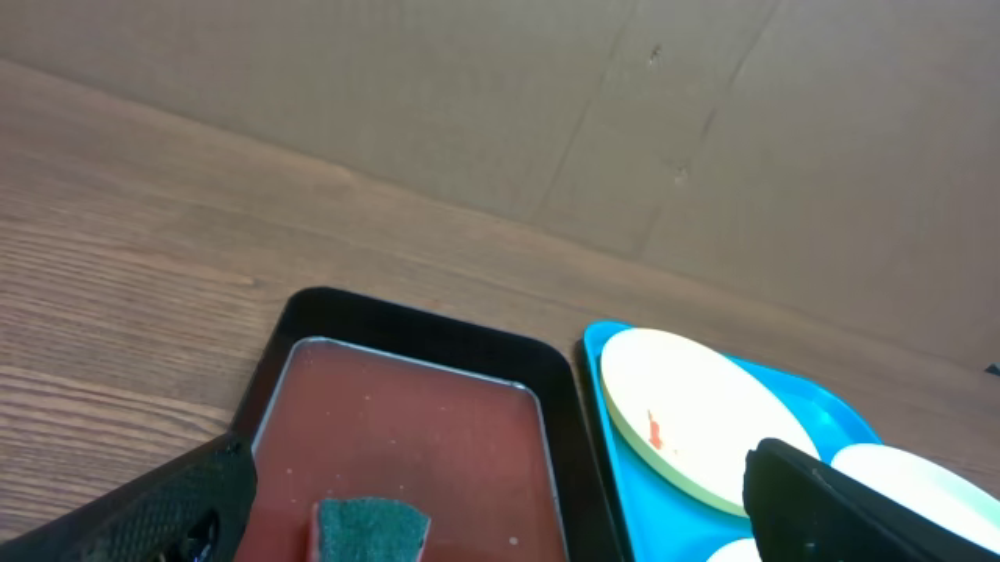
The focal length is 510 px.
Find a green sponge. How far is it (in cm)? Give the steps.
Location: (372, 528)
Endpoints: (317, 529), (428, 529)
Size in the image = 428 - 317 = 111 px
True size ~ 4.6 cm
Depth = focal length * true size / size in the image = 510 * 4.6 / 111 = 21.1 cm
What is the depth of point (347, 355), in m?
0.328
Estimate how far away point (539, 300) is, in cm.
49.1
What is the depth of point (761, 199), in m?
0.646
